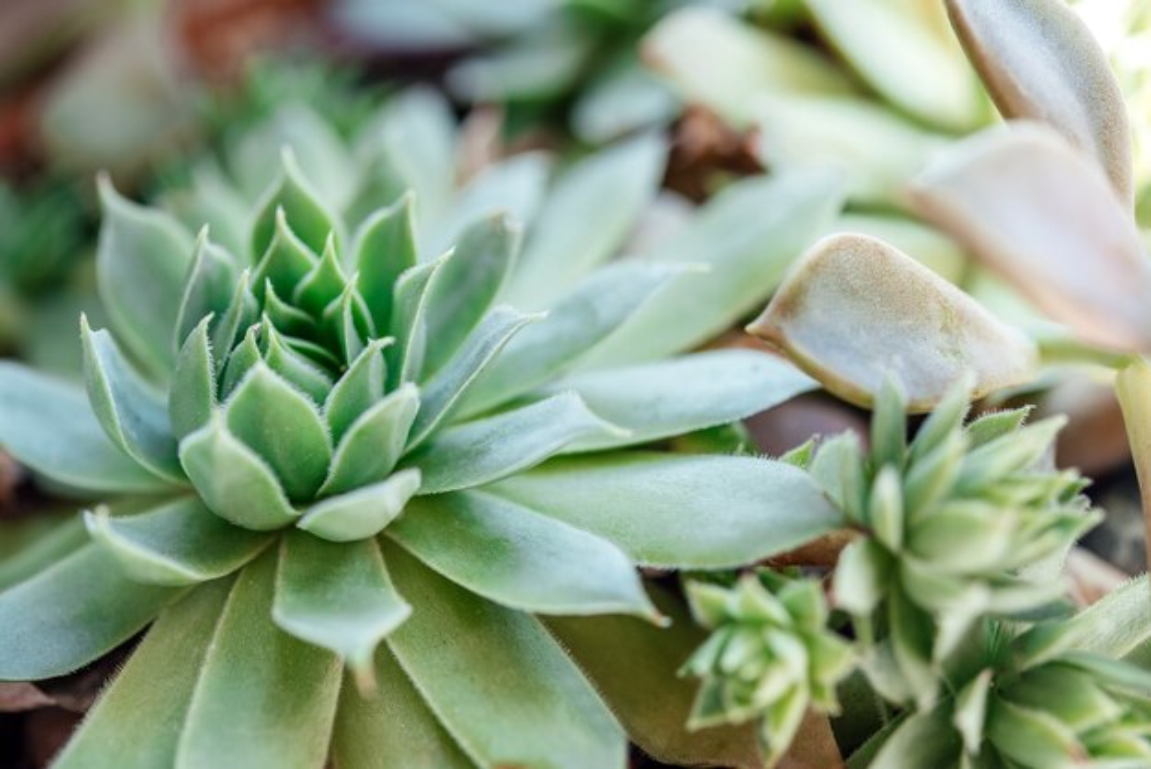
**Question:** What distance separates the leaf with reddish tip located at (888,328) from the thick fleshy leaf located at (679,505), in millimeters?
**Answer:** 26 mm.

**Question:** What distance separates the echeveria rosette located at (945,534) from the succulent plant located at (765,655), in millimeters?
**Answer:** 19 mm.

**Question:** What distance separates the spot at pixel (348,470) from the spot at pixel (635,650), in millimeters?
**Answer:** 34 mm.

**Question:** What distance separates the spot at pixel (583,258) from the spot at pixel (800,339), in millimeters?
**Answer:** 68 mm.

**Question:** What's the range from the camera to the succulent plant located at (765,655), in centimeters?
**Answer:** 16.7 cm.

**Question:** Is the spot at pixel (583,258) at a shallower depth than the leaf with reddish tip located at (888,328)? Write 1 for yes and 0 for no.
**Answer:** 0

